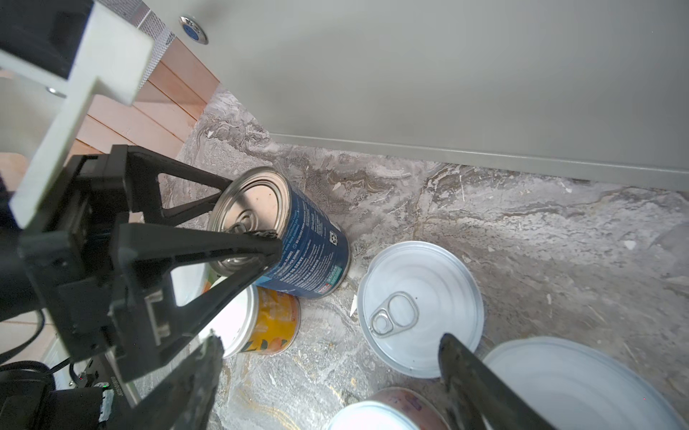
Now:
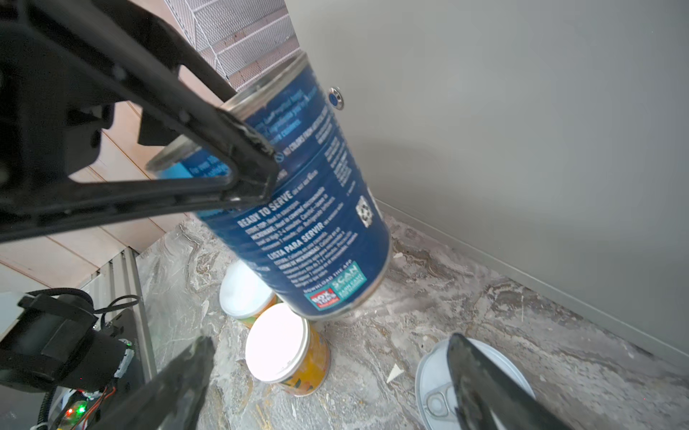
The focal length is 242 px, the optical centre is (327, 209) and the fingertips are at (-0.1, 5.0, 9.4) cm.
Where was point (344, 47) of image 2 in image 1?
out of view
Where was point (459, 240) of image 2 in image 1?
[388, 145]
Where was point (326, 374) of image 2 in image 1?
[296, 332]
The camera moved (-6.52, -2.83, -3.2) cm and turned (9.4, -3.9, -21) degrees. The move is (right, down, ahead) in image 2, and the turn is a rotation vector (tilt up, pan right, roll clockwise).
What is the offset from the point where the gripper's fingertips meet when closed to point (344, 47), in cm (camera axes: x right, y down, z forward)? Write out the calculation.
Match in image 1: out of view, so can't triangulate
Estimated depth ≈ 24.2 cm
Right of the camera ≈ 1.7 cm
Down from the camera ≈ -15.4 cm
From the fingertips = (right, down, depth) - fingertips = (1.7, -15.4, 24.2) - (-0.1, 5.0, 9.4) = (1.8, -20.4, 14.8) cm
Between the fingers? no
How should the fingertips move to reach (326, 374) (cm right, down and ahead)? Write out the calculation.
Match in image 1: (296, 332)
Lens distortion: small
Corrected for the turn = (296, 332) rotated by (-9.4, 3.9, 21) degrees = (257, 365)
Shift in x = 257 - 326 = -69 px
Pixels from centre = 257 - 327 = -70 px
Depth = (focal length × move right - pixels from centre × move ahead) / shift = (242 × (-6.52) - (-70) × (-3.2)) / (-69) = (-1577.84 - 224) / (-69) = -1801.84 / (-69) = 26.1 cm
Right of the camera ≈ -0.1 cm
Down from the camera ≈ 16.8 cm
From the fingertips = (right, down, depth) - fingertips = (-0.1, 16.8, 26.1) - (-0.1, 5.0, 9.4) = (0.0, 11.8, 16.7) cm
Between the fingers? no
